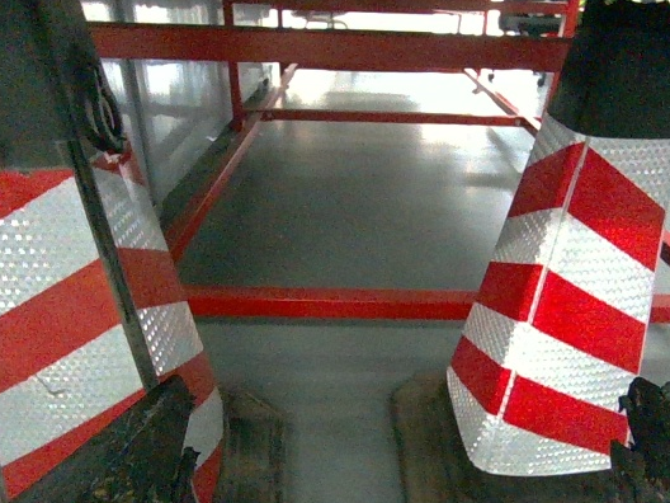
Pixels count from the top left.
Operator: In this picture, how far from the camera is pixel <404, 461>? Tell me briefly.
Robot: About 0.705 m from the camera.
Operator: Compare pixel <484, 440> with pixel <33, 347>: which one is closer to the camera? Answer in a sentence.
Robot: It's pixel <33, 347>.
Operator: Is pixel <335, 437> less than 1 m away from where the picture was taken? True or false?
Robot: True.
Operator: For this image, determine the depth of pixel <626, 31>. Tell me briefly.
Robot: Estimated at 0.440 m.
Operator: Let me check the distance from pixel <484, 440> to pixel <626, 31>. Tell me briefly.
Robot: Around 0.453 m.
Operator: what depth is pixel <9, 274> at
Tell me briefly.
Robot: Somewhere near 0.421 m.
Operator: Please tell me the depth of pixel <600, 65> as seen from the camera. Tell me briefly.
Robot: Roughly 0.450 m.
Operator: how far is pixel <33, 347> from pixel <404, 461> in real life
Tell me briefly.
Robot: ~0.490 m
